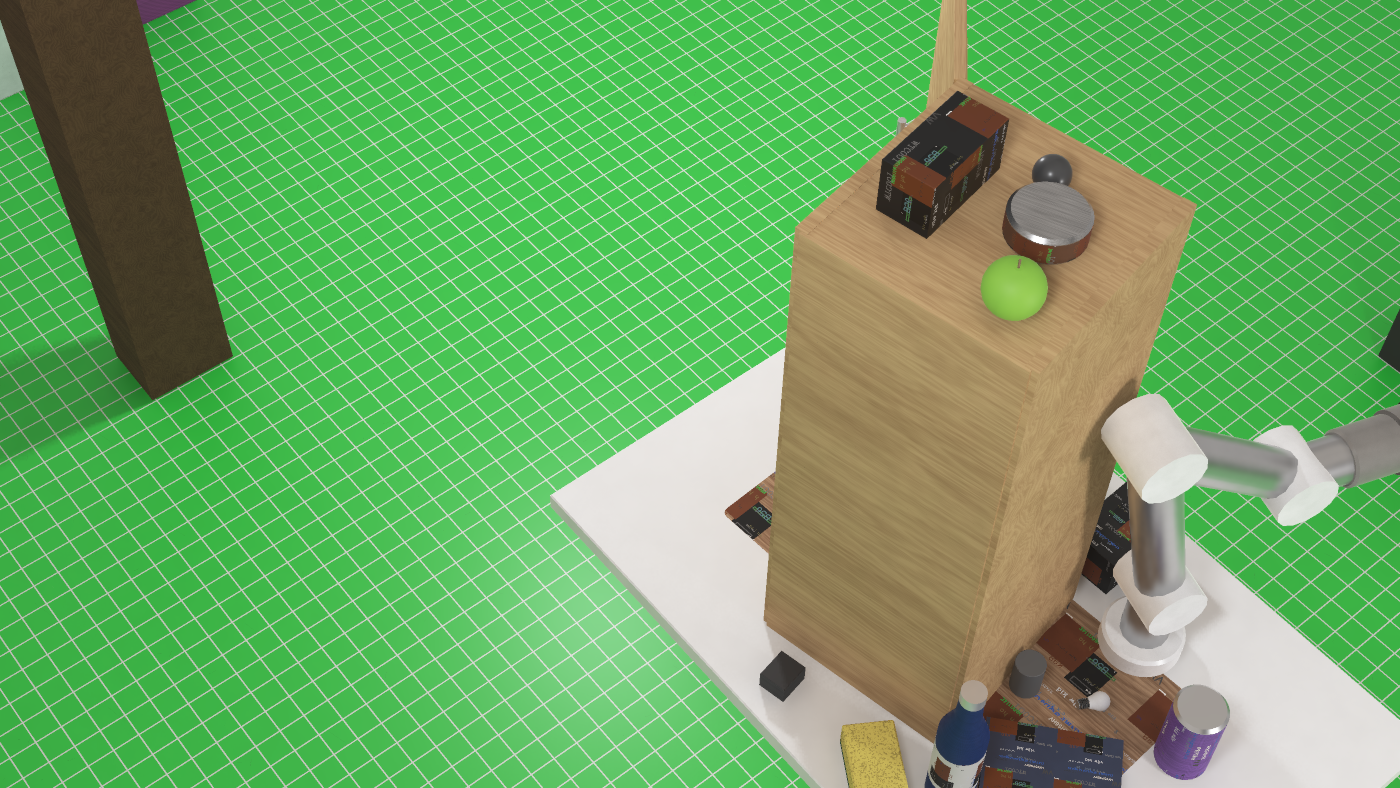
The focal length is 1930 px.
[INFO] viewer distance to the spot at pixel x=1124, y=500 (m): 2.50
[INFO] the ball at x=1052, y=170 camera depth (m): 1.89
[INFO] measured depth of the bulb at x=1094, y=702 (m): 2.36
